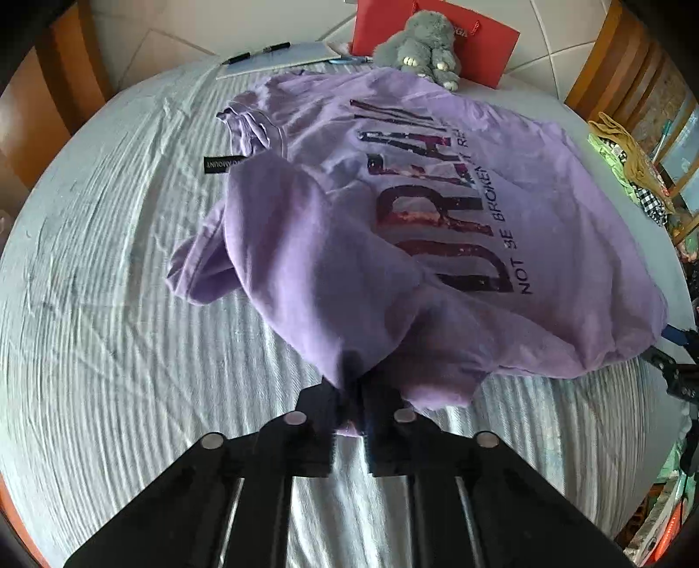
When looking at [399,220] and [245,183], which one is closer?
[245,183]

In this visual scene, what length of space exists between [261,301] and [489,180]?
0.711ft

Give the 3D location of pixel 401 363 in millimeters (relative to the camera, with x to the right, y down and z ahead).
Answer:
(23, 30, 115)

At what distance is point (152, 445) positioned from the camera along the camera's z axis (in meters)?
0.11

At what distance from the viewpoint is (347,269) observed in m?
0.10

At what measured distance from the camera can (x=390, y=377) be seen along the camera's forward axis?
11.2 centimetres

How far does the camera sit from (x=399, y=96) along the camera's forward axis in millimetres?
252

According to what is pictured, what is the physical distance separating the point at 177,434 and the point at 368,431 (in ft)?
0.39

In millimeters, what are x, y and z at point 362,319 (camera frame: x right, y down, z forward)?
(5, 9, 103)

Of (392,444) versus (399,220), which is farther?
(399,220)

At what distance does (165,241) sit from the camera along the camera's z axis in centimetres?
16.1

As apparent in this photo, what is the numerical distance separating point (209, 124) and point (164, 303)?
20.6 centimetres

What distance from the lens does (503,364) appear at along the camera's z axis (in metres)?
0.12

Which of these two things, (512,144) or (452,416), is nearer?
(452,416)

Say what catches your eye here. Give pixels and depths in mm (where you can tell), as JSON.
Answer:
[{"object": "pale ribbed cloth", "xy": [109, 306]}, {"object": "purple T-shirt", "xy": [437, 209], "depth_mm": 178}, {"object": "red bag", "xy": [480, 39]}, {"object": "grey plush toy", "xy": [419, 44]}]

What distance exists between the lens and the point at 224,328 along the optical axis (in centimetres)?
14.2

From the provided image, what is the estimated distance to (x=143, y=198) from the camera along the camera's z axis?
176mm

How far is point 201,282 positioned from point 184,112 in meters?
0.28
